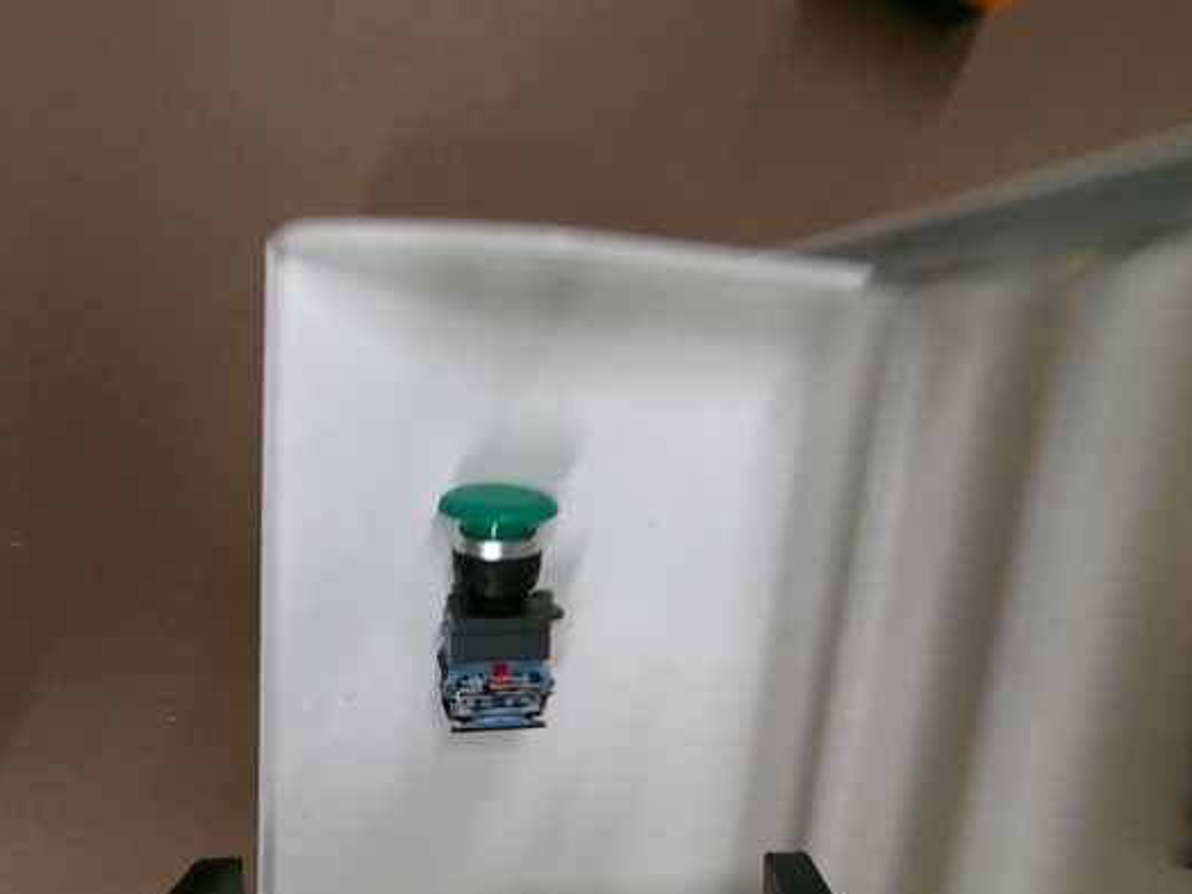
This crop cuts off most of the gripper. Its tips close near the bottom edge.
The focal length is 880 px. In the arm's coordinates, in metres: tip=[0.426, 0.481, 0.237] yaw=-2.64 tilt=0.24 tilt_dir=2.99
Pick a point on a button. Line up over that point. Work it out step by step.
Button: pixel (499, 574)
Going straight down, the gripper lands at: (451, 644)
Gap right in the picture ≈ 0.016 m
Gap up in the picture ≈ 0.020 m
Picture right, in the arm's axes = (cos(yaw), sin(yaw)) = (cos(-2.64), sin(-2.64)) = (-0.877, -0.481)
Picture up, in the arm's axes = (-sin(yaw), cos(yaw)) = (0.481, -0.877)
Move = gap right × picture right + gap up × picture up = 0.016 × (-0.877, -0.481) + 0.020 × (0.481, -0.877) = (-0.004, -0.025) m
Goal = tip + move = (0.426, 0.481) + (-0.004, -0.025) = (0.422, 0.456) m
Distance to move = √((-0.004)² + (-0.025)²) = 0.025 m
Lined up before moving (within 0.02 m)? 0.025 ≥ 0.02, so no
